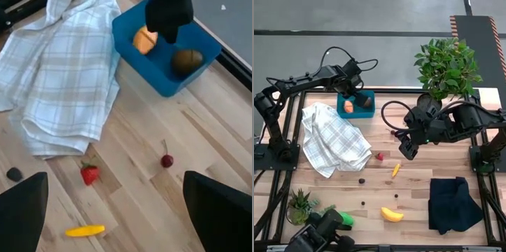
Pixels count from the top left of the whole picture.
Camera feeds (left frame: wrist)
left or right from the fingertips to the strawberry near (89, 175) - left
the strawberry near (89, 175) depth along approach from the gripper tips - 0.282 m
